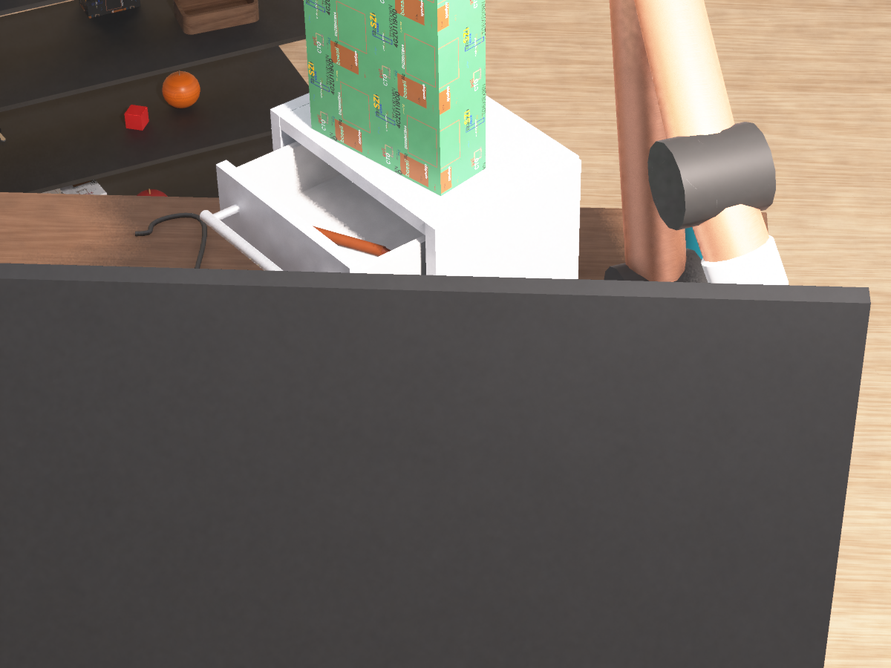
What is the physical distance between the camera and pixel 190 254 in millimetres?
2547

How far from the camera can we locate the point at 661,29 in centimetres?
200.8

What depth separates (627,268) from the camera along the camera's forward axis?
2275mm

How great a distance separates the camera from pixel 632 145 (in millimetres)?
2205

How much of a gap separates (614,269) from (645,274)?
36 millimetres

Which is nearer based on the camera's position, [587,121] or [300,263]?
[300,263]

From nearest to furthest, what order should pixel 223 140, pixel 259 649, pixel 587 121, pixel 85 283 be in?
pixel 85 283 < pixel 259 649 < pixel 223 140 < pixel 587 121

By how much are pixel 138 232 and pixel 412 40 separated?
727 millimetres

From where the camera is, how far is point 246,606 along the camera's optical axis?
195.2cm

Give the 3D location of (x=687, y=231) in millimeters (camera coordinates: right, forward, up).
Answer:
(265, 2466, 112)

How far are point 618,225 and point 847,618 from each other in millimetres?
950

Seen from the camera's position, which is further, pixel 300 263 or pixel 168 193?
pixel 168 193

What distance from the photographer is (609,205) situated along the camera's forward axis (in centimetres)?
408.2

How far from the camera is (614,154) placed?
4.21 m

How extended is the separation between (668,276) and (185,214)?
0.63 m

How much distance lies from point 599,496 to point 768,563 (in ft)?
0.52

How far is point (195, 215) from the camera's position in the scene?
2.60 meters

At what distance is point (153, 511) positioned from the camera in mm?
1888

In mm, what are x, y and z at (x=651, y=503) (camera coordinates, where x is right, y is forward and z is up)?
(169, 1845, -139)

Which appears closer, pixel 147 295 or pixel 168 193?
pixel 147 295

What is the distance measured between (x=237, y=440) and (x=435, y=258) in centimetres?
27.4

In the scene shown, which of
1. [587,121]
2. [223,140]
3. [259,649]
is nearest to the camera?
[259,649]

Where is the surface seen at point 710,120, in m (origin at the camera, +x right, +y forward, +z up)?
(0.233, 1.970, 0.187)
